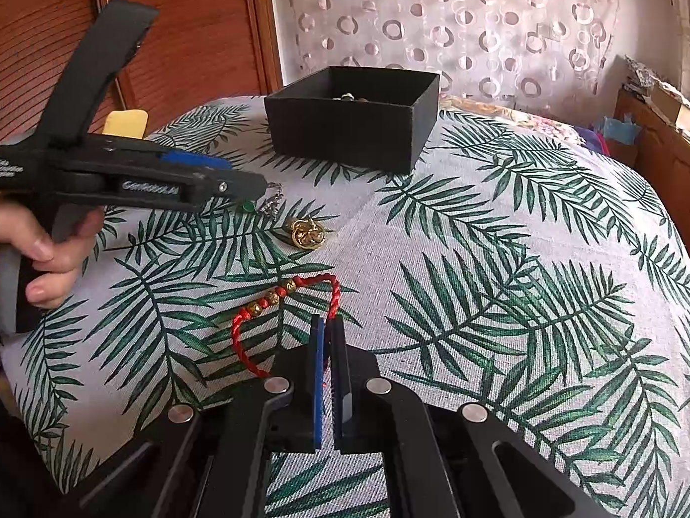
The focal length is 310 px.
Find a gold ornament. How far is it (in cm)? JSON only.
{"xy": [307, 233], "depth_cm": 18.4}
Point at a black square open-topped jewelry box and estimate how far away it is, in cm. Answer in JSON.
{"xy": [384, 132], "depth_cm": 20.9}
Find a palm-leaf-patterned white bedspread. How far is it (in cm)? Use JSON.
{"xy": [522, 275], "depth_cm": 14.8}
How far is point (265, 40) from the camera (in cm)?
117.1
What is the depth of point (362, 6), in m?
1.56
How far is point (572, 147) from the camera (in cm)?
26.0
